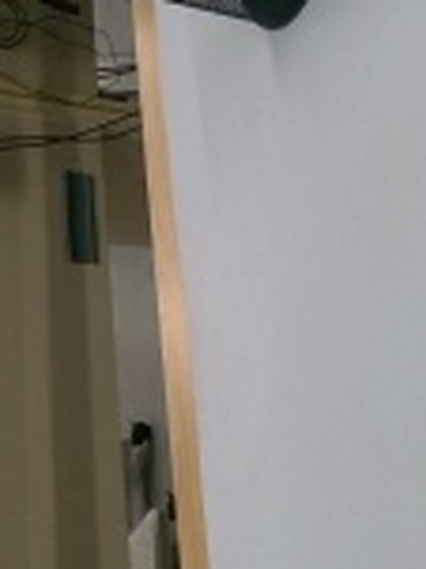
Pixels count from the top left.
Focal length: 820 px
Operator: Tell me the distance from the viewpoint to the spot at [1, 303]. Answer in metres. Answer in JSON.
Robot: {"value_m": 1.56}
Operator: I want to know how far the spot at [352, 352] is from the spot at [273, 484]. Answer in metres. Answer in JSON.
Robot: {"value_m": 0.09}
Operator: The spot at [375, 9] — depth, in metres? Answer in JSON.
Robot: {"value_m": 0.33}
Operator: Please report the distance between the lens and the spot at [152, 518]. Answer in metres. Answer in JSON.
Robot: {"value_m": 1.99}
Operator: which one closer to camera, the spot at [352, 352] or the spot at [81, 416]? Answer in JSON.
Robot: {"value": "spot at [352, 352]"}
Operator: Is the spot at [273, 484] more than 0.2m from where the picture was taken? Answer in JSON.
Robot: {"value": true}
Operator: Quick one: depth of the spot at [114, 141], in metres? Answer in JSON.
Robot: {"value_m": 1.82}
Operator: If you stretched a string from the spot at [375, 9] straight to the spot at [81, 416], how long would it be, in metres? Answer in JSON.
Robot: {"value_m": 1.30}
